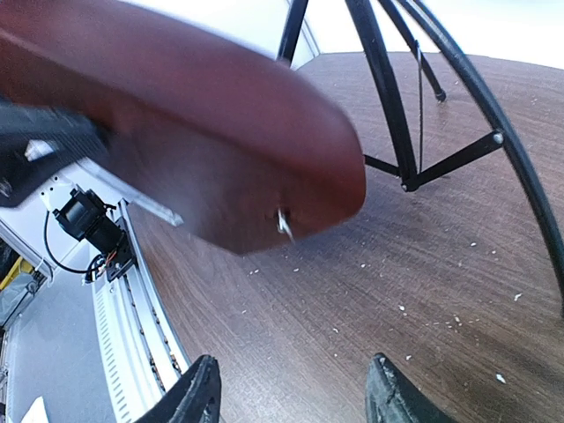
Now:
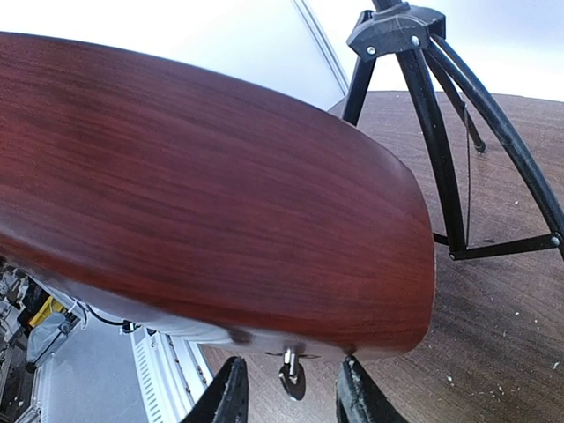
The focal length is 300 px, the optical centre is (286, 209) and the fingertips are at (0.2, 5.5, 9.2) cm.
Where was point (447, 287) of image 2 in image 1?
[399, 219]
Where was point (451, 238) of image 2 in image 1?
[402, 166]
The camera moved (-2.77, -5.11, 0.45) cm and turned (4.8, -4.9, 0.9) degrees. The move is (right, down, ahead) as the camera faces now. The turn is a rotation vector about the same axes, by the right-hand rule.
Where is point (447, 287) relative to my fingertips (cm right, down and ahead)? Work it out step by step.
Match in image 1: (399, 219)
Lens distortion: too large to triangulate
Depth by eye ≈ 28.2 cm
Right of the camera ≈ 17.3 cm
Down from the camera ≈ 8.4 cm
Offset = (right, down, depth) - fingertips = (17.3, 8.4, 28.2) - (0.2, 5.5, 9.2) = (17.1, 2.9, 19.0) cm
Is that point where the fingertips would close? no
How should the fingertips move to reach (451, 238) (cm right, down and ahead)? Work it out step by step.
Match in image 1: (402, 166)
Lens distortion: too large to triangulate
Depth by eye ≈ 26.8 cm
Right of the camera ≈ 16.6 cm
Down from the camera ≈ 2.9 cm
Offset = (right, down, depth) - fingertips = (16.6, 2.9, 26.8) - (0.2, 5.5, 9.2) = (16.4, -2.6, 17.6) cm
Is that point where the fingertips would close? no
